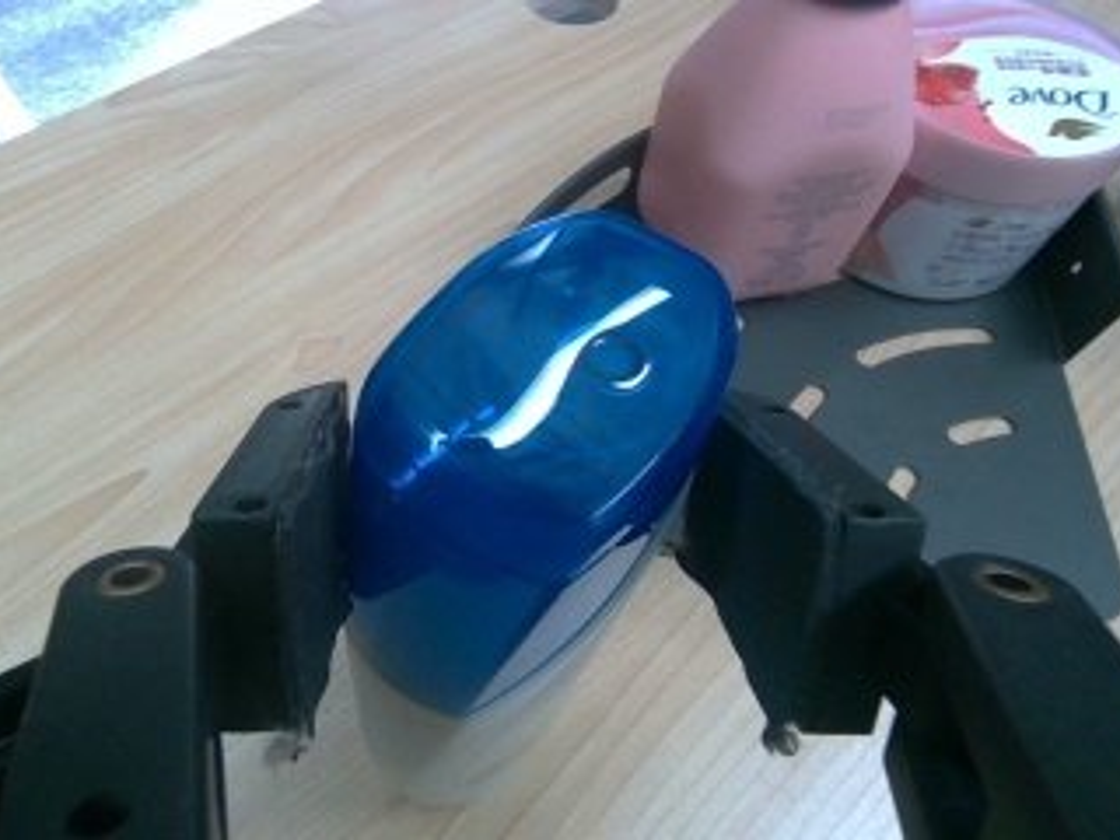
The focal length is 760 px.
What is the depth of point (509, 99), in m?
0.362
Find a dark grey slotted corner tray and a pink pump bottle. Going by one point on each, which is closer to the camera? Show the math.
Dark grey slotted corner tray: at (1006, 498), depth ≈ 25.2 cm
Pink pump bottle: at (782, 127), depth ≈ 22.5 cm
Compare the depths: 22.5 < 25.2
Closer: pink pump bottle
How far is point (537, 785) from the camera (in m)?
0.206
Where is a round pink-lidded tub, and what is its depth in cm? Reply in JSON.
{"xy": [1037, 92], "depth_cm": 25.2}
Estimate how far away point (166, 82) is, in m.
0.369
